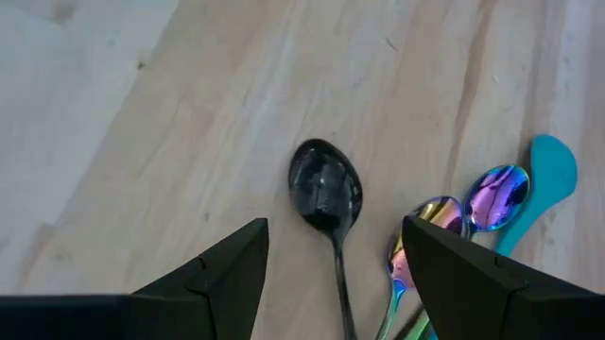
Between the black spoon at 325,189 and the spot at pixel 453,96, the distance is 4.7 in.
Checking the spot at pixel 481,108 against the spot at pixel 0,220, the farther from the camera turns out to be the spot at pixel 481,108.
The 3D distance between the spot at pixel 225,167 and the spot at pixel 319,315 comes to 3.7 in.
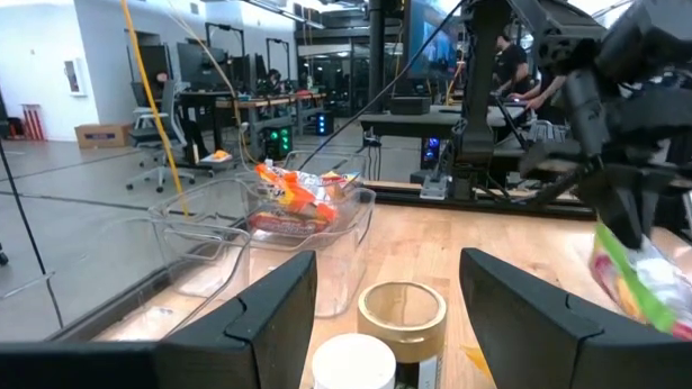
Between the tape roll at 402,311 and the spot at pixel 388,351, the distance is 2.2 in.
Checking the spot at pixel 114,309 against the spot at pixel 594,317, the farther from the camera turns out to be the spot at pixel 114,309.
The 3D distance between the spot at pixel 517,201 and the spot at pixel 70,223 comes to 137.1 in.
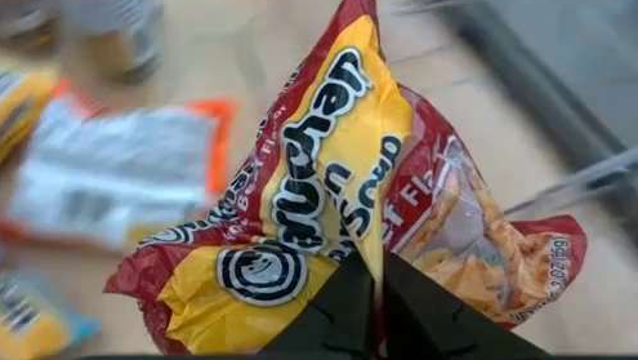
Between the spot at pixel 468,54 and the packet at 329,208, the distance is 14.3 in.
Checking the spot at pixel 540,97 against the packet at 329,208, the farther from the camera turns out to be the spot at pixel 540,97.
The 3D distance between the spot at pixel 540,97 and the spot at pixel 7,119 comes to 17.0 in.
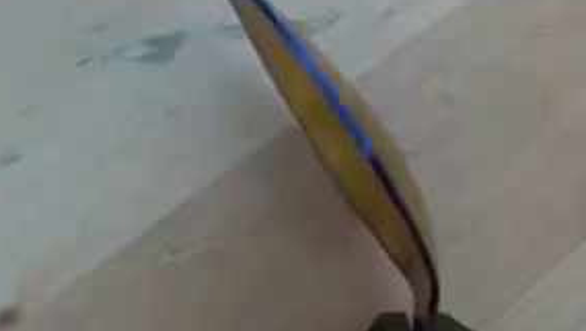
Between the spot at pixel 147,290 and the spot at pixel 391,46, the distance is 2.1 in.
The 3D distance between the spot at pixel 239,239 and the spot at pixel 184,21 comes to 1.4 in.
